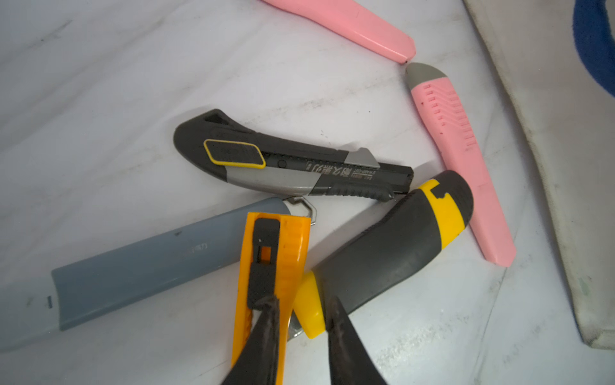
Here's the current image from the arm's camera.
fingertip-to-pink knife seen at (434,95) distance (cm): 17
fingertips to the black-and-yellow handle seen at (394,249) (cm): 7
